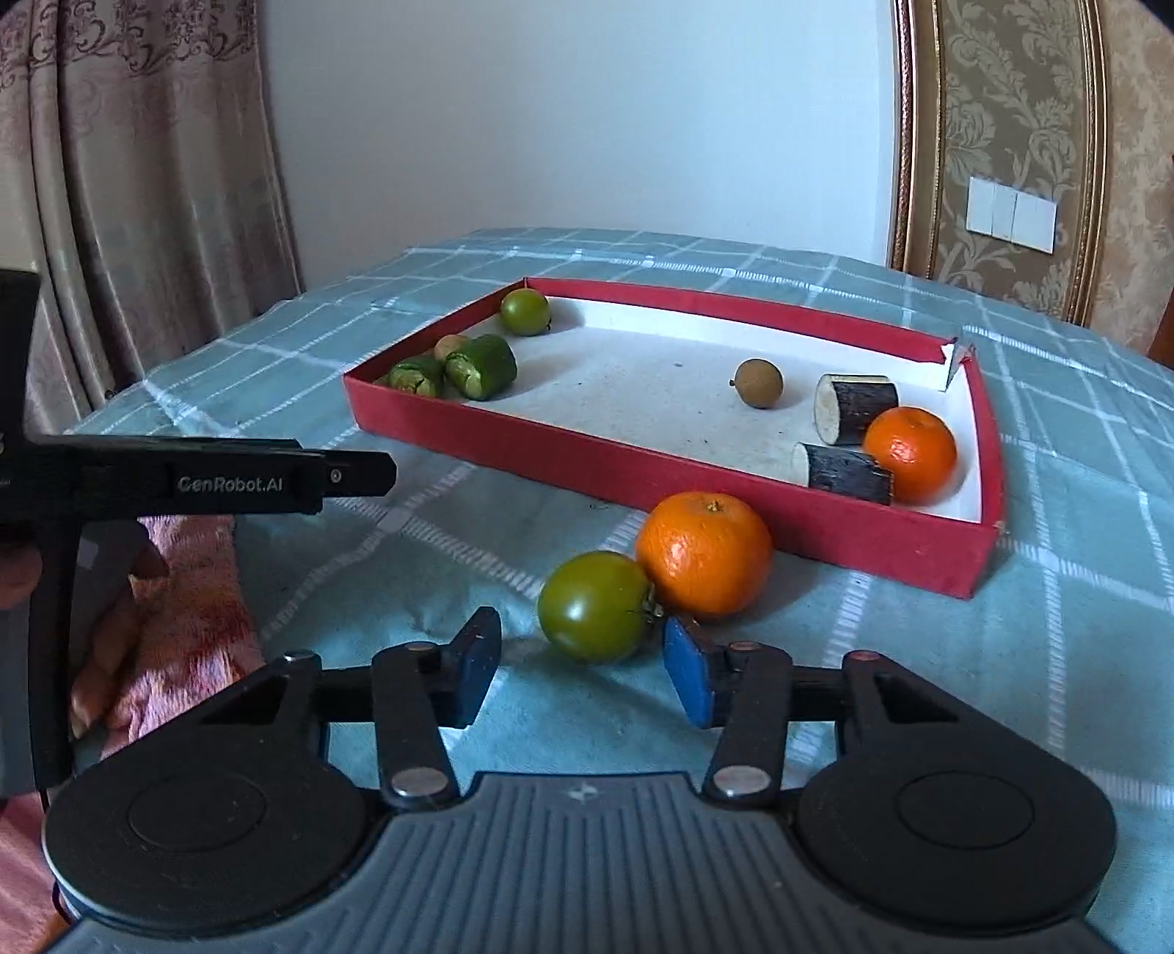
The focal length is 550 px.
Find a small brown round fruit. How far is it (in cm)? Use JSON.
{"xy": [756, 382], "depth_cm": 26.8}
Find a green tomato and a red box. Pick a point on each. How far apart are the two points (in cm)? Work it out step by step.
Green tomato: pixel (596, 604), depth ≈ 15.1 cm
Red box: pixel (931, 551), depth ≈ 16.0 cm
Offset in the image plane ≈ 11.6 cm
Depth offset = 16.0 - 15.1 = 0.9 cm
Distance = √(offset in the image plane² + depth offset²) = √(11.6² + 0.9²) = 11.6 cm
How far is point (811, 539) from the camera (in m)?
0.183
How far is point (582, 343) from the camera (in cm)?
35.9
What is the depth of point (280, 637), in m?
0.174
